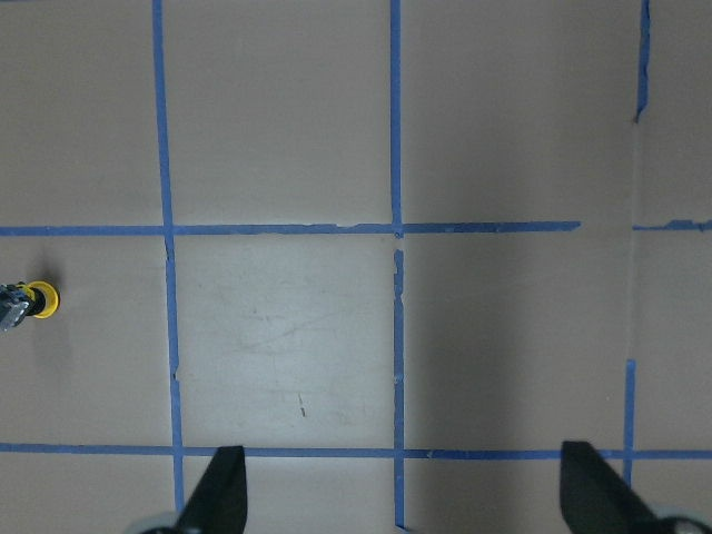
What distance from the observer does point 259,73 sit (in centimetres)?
52.8

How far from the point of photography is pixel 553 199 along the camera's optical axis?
1.707ft

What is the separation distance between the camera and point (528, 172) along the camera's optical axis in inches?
20.45

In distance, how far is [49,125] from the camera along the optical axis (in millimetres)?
542

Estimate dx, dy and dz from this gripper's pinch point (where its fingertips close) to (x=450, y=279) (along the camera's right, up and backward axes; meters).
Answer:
(0.081, 0.046, -0.371)

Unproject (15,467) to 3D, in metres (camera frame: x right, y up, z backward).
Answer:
(-0.382, -0.221, -0.570)

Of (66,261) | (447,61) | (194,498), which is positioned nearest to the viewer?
(194,498)

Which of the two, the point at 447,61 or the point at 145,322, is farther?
the point at 145,322

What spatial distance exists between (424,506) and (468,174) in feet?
1.160

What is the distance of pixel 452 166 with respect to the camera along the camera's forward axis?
0.523 m

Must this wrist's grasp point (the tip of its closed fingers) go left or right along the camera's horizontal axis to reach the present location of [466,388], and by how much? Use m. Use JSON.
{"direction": "right", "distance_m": 0.100}

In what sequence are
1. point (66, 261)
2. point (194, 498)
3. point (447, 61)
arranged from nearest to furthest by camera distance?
1. point (194, 498)
2. point (447, 61)
3. point (66, 261)

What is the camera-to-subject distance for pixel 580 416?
0.536 metres

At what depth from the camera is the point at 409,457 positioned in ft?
1.785

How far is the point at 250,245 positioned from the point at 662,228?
0.416 metres

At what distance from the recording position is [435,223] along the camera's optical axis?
52.6 cm

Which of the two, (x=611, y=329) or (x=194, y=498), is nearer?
(x=194, y=498)

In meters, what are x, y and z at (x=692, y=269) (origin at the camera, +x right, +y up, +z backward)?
(0.332, -0.001, -0.513)

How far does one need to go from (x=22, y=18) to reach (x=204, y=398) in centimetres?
44.1

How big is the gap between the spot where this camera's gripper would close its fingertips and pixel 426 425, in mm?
403

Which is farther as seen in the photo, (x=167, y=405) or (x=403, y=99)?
(x=167, y=405)

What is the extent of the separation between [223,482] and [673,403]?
0.547 meters

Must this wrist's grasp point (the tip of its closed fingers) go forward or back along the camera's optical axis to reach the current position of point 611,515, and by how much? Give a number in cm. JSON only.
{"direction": "back", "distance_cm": 4.5}

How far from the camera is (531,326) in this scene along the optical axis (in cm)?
53.1

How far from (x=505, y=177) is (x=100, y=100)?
1.397 ft

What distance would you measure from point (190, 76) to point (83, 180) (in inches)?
6.24

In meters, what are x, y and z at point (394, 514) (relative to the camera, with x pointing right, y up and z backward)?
(0.038, -0.262, -0.550)
